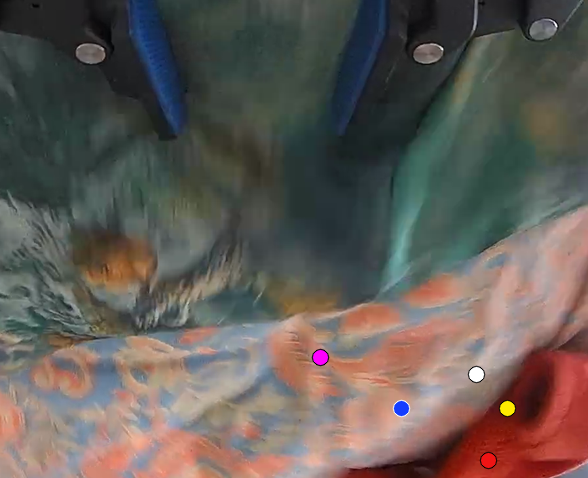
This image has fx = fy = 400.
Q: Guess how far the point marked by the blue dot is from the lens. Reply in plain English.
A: 0.313 m from the camera.
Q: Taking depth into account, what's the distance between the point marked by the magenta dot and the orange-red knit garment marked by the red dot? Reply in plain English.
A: It comes to 0.336 m.
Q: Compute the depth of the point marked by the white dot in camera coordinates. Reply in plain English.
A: Looks like 0.335 m.
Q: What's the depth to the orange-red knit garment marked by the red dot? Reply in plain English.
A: About 0.402 m.
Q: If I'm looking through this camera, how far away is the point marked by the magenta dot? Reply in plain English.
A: 0.252 m from the camera.
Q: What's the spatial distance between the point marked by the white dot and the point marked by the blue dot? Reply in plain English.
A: About 0.084 m, straight-line.
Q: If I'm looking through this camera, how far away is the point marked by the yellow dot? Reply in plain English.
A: Roughly 0.405 m.
